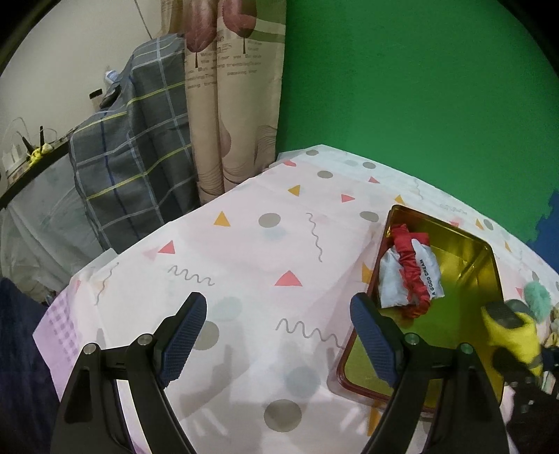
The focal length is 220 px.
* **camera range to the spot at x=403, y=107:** 35 centimetres
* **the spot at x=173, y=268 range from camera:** 25 centimetres
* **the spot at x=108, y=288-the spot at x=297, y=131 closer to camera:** the spot at x=108, y=288
